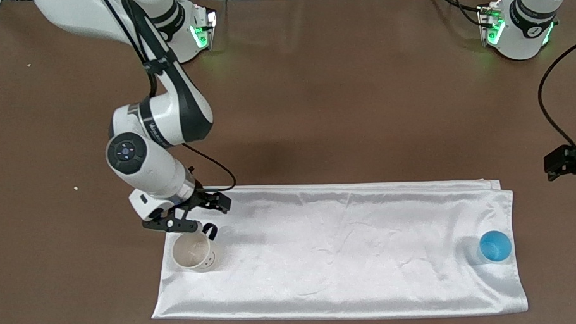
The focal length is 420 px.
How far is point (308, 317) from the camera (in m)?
1.005
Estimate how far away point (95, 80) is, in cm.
126.4
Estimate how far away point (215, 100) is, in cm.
123.2
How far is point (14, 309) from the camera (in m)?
1.038
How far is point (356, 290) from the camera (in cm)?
102.6
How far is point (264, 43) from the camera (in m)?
1.282
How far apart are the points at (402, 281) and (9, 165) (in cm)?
113.5
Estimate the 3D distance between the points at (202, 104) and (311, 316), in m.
0.550
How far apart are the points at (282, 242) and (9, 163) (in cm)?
82.0
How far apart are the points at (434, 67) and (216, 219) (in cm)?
77.0
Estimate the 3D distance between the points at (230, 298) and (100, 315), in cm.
32.3
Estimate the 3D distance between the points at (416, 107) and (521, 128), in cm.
30.0
